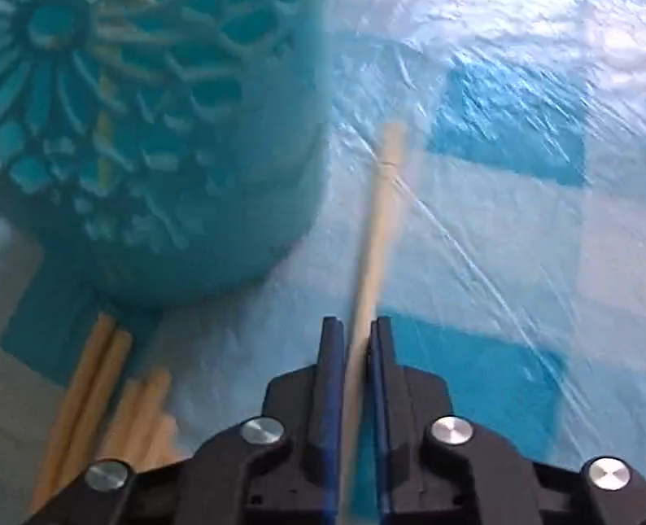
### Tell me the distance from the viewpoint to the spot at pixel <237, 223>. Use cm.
11.4

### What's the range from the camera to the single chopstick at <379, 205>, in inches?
5.9

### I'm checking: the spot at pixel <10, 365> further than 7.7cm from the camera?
Yep

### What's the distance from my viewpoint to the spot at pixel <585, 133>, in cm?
15.4

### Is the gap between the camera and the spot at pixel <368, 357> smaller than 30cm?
Yep

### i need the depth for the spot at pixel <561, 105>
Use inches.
6.3

